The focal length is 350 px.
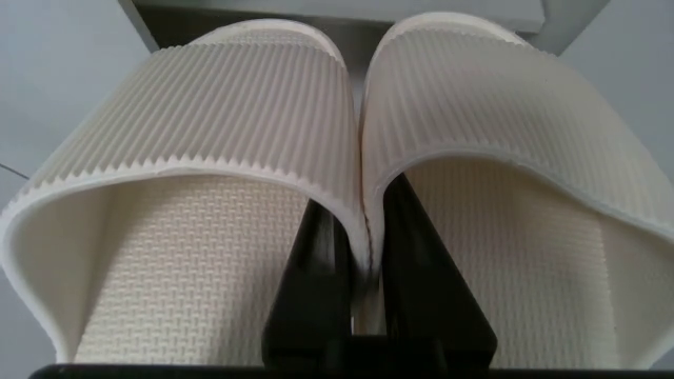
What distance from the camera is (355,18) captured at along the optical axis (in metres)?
0.22

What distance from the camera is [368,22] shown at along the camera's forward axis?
0.22 meters
